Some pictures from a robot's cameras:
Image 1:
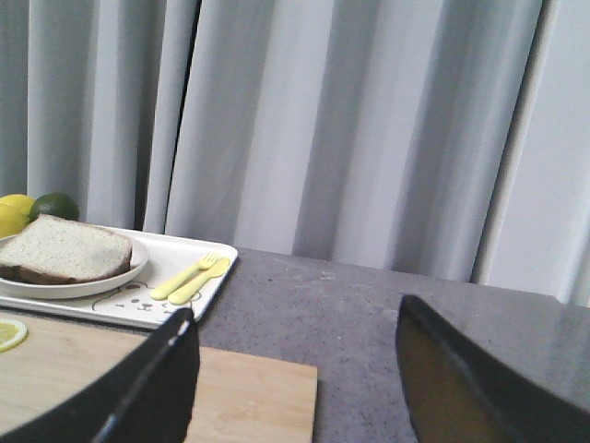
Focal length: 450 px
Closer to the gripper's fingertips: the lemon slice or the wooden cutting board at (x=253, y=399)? The wooden cutting board
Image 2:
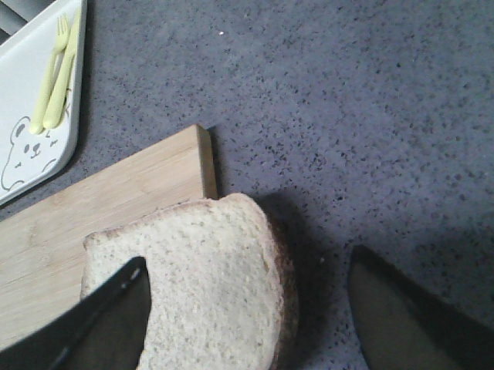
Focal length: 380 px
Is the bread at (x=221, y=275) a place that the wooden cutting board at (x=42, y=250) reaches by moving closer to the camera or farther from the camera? Closer
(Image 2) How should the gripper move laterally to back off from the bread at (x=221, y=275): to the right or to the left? Right
